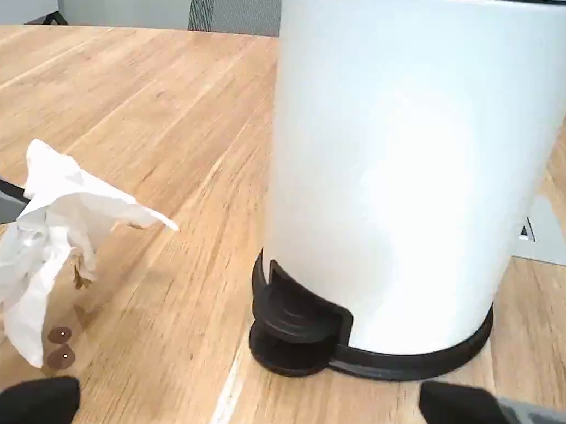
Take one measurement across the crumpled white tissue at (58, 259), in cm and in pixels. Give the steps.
Physical span ≈ 10.6 cm
Endpoints: (9, 340), (106, 182)
Span in the image = sqrt((106 - 9)^2 + (340 - 182)^2) = 185 px
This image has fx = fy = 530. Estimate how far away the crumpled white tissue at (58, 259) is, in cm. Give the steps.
Distance = focal length * physical span / span in the image = 530 * 10.6 / 185 = 30.4 cm
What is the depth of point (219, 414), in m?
0.313
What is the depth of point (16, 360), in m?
0.340
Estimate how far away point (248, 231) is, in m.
0.467
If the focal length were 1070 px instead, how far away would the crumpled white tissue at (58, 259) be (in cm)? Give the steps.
Distance = focal length * physical span / span in the image = 1070 * 10.6 / 185 = 61.3 cm
